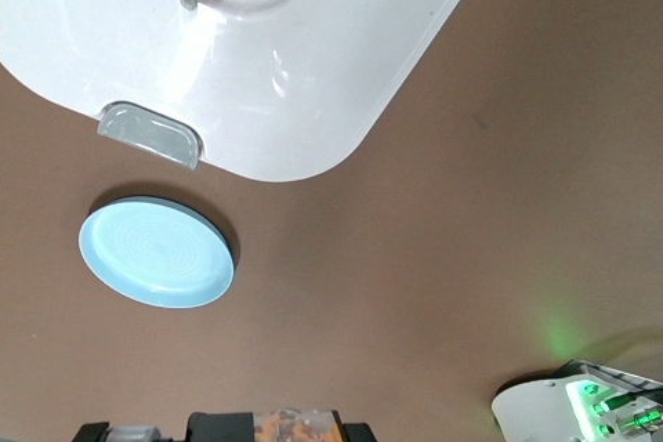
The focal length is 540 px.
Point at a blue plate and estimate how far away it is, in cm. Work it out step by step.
Position in the image: (152, 249)
Opposite edges: (81, 227), (232, 277)
Span in pixels = sqrt((232 - 81)**2 + (277 - 227)**2) = 159 px
True span ~ 18.8 cm
Distance = focal length * true span / span in pixels = 540 * 18.8 / 159 = 63.8 cm
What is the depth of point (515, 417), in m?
0.75
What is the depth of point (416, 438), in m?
0.95
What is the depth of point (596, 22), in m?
0.41
